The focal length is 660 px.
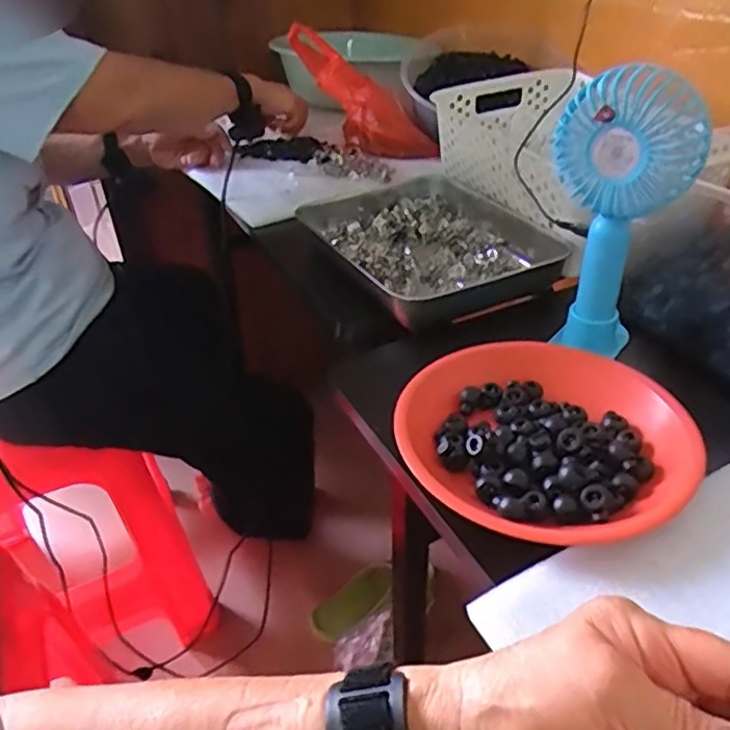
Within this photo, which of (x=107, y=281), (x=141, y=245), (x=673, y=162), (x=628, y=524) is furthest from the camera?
(x=141, y=245)

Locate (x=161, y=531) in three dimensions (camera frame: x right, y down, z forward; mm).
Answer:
(-321, 264, 1040)

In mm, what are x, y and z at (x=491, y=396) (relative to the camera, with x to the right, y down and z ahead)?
(95, 24, 495)

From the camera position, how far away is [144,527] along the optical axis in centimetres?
102.7

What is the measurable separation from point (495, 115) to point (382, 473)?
27.94 inches

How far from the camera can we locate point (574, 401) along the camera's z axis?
48.6 cm

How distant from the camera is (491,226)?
74.3 cm

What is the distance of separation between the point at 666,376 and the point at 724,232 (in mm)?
137

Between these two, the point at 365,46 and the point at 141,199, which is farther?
the point at 365,46

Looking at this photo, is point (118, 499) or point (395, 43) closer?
point (118, 499)

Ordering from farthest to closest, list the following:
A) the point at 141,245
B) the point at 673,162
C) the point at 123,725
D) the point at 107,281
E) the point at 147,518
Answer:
1. the point at 141,245
2. the point at 147,518
3. the point at 107,281
4. the point at 673,162
5. the point at 123,725

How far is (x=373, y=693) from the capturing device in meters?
0.282

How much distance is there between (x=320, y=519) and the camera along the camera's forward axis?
4.198ft

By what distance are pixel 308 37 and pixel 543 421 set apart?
815 millimetres

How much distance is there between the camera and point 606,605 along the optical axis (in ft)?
0.913

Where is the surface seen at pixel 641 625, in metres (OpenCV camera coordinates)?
(0.114, 0.107, 0.271)

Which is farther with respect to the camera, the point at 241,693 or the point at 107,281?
the point at 107,281

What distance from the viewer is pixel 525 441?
0.444 meters

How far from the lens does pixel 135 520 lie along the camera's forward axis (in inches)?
40.17

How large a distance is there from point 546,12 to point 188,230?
2.264ft

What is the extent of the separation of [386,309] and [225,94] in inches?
18.38

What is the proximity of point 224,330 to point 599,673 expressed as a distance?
2.582 ft

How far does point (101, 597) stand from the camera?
1024 mm
